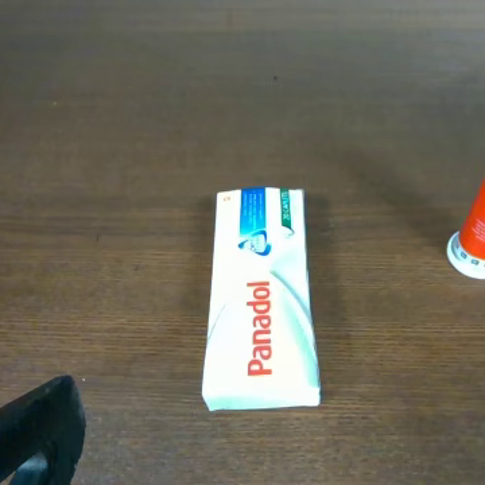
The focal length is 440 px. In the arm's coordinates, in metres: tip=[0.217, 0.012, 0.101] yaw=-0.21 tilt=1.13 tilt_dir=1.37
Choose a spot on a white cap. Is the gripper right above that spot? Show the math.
White cap: at (477, 268)
Going straight down, the gripper lands: below the picture
Gap right in the picture ≈ 0.102 m
Gap up in the picture ≈ 0.113 m
Picture right, in the arm's axes = (cos(yaw), sin(yaw)) = (cos(-0.21), sin(-0.21)) = (0.978, -0.208)
Picture up, in the arm's axes = (-sin(yaw), cos(yaw)) = (0.208, 0.978)
Move = gap right × picture right + gap up × picture up = 0.102 × (0.978, -0.208) + 0.113 × (0.208, 0.978) = (0.123, 0.089) m
Target = tip + move = (0.217, 0.012) + (0.123, 0.089) = (0.340, 0.101) m
Length of the move = √(0.123² + 0.089²) = 0.152 m
Lined up (within 0.02 m)? 0.152 ≥ 0.02, so no
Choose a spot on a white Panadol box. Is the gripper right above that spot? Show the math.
White Panadol box: at (262, 375)
Going straight down, the gripper lands: below the picture
Gap right in the picture ≈ -0.016 m
Gap up in the picture ≈ 0.042 m
Picture right, in the arm's axes = (cos(yaw), sin(yaw)) = (cos(-0.21), sin(-0.21)) = (0.978, -0.208)
Picture up, in the arm's axes = (-sin(yaw), cos(yaw)) = (0.208, 0.978)
Move = gap right × picture right + gap up × picture up = -0.016 × (0.978, -0.208) + 0.042 × (0.208, 0.978) = (-0.007, 0.044) m
Target = tip + move = (0.217, 0.012) + (-0.007, 0.044) = (0.210, 0.056) m
Length of the move = √((-0.007)² + 0.044²) = 0.045 m
Lined up (within 0.02 m)? 0.045 ≥ 0.02, so no
